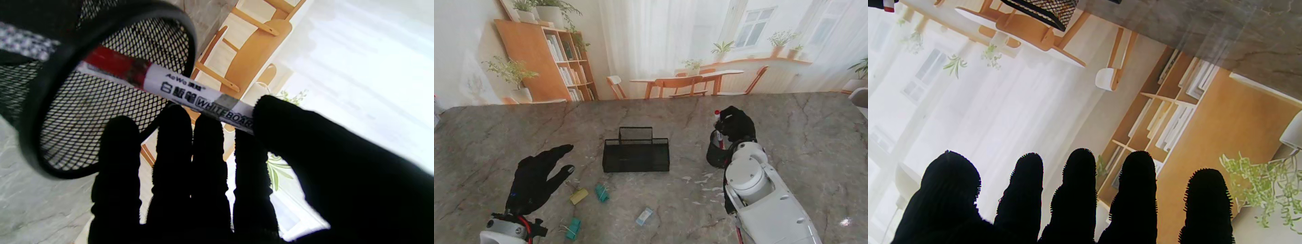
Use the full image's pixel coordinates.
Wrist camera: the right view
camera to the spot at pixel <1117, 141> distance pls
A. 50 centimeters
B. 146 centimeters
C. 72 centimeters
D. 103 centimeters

A.

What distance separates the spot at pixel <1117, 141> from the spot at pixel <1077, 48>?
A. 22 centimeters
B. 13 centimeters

A.

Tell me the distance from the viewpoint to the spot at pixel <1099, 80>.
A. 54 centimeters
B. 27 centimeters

A.

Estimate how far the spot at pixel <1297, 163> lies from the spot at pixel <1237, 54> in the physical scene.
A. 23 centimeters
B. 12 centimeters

A.

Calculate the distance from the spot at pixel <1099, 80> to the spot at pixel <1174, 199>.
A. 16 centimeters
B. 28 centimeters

B.

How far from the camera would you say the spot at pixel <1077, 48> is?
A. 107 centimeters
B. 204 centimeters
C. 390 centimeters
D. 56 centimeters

D.

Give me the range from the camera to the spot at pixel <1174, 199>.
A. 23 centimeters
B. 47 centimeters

B.

